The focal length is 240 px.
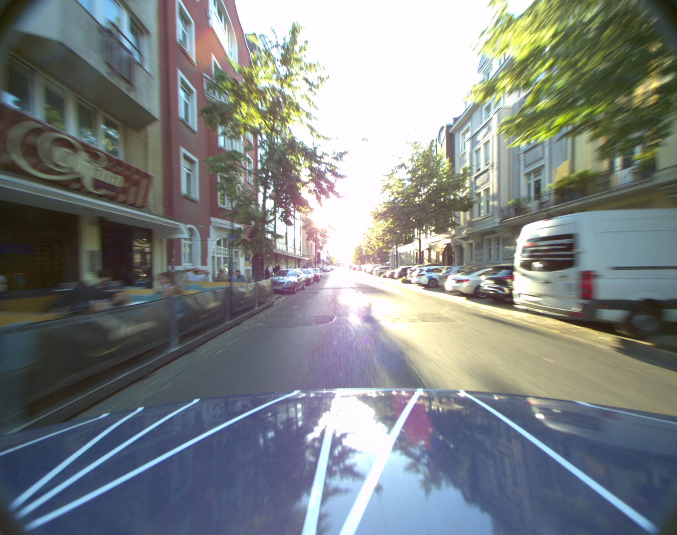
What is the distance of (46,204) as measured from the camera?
523 cm

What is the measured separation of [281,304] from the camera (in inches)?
425

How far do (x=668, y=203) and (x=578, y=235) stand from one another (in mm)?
8477

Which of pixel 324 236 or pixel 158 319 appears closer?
pixel 158 319

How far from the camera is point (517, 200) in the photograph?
16.2 metres

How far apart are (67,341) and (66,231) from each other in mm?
7061

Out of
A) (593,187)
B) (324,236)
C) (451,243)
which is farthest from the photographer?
(324,236)

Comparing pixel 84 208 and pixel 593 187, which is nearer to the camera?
pixel 84 208

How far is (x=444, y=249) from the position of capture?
91.5 ft

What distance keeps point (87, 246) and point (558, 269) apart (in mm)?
13402

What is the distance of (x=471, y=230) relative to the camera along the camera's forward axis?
2065 cm

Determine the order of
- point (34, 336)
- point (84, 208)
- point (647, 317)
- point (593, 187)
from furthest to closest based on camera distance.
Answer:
point (593, 187) > point (84, 208) > point (647, 317) > point (34, 336)

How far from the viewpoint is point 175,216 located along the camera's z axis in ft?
35.7

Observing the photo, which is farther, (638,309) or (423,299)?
(423,299)

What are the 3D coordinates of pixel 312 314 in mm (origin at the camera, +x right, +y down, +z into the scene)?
(-983, 1561, 8468)

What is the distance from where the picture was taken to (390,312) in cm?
851

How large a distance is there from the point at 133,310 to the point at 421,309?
854cm

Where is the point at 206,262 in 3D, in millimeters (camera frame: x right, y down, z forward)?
(-7492, -437, 13323)

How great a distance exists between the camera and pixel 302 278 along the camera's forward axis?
53.2 feet

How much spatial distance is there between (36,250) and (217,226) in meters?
6.98

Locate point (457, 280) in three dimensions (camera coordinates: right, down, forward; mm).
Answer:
(5535, 480, 11159)

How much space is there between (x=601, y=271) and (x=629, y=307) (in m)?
0.88

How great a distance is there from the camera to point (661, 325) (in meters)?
4.73
